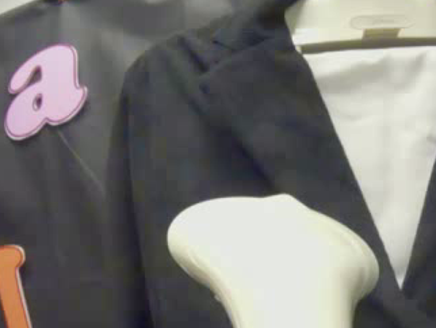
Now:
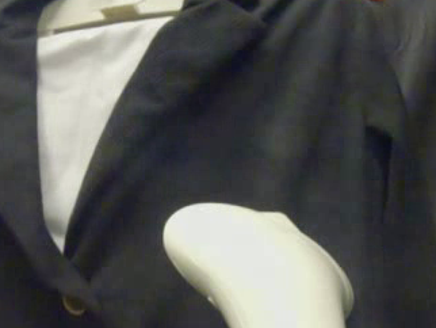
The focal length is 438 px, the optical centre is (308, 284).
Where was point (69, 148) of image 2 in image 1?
[385, 183]
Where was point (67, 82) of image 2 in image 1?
[359, 109]
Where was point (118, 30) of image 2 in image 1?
[401, 56]
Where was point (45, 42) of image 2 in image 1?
[315, 61]
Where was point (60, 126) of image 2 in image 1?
[367, 158]
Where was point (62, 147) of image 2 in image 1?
[375, 181]
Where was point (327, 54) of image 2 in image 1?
out of view
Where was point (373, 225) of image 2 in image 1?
out of view
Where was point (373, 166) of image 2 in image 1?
out of view
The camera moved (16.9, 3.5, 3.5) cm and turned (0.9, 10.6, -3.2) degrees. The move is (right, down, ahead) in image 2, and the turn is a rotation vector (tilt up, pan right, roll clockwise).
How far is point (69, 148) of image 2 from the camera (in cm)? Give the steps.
Same point in image 1: (385, 183)
Lens distortion: too large to triangulate
Estimated depth: about 25.4 cm
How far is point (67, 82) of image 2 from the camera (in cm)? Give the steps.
Same point in image 1: (359, 109)
Lens distortion: too large to triangulate
Estimated depth: about 25.1 cm
